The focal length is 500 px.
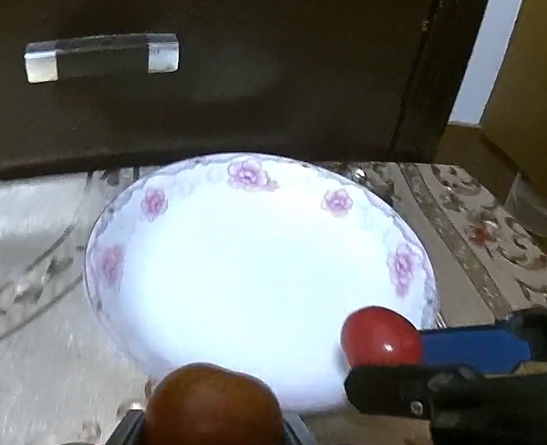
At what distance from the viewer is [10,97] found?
0.28m

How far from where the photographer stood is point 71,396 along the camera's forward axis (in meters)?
0.21

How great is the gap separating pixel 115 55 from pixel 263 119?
11.9 centimetres

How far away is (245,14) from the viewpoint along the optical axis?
0.986 ft

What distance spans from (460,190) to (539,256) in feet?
0.28

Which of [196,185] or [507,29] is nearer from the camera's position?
[196,185]

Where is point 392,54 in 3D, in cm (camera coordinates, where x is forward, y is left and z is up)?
(34.9, -8.8, 12.5)

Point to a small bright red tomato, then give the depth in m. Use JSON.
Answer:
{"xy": [379, 336], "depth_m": 0.179}

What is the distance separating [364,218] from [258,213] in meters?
0.07

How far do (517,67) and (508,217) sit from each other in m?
0.61

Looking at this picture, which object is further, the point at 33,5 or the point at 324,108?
the point at 324,108

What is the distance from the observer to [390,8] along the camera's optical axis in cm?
32.5

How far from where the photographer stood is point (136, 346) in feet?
0.69

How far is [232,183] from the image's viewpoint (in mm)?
320

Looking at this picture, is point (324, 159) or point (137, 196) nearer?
point (137, 196)

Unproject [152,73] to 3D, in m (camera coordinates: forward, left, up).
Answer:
(0.305, 0.074, 0.097)

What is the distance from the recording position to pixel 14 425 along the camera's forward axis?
7.52 inches

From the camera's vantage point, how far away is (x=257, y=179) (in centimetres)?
32.4
